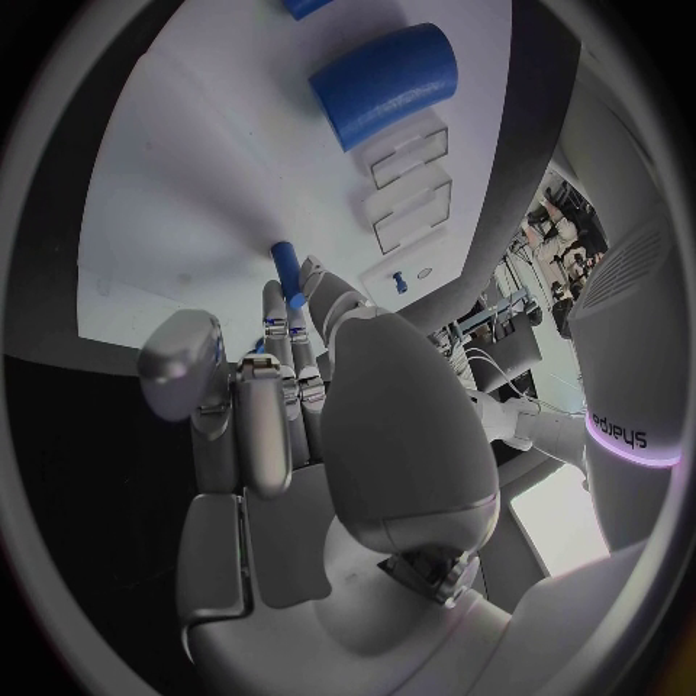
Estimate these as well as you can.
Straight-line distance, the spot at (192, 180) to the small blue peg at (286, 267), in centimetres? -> Looks like 7 centimetres.
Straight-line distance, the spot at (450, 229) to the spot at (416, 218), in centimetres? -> Looks like 9 centimetres.
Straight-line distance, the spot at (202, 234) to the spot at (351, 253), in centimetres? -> Looks like 13 centimetres.
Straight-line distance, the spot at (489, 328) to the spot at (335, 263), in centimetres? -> Looks like 164 centimetres.
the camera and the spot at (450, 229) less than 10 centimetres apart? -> no
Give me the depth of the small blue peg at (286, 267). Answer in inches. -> 5 inches.
